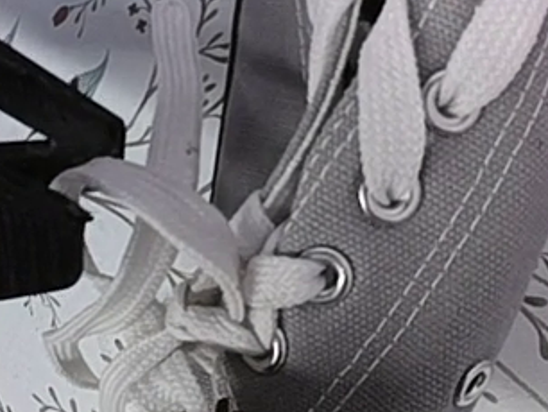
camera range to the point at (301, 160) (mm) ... 95
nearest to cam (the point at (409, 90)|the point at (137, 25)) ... point at (409, 90)
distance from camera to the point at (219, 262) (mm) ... 96
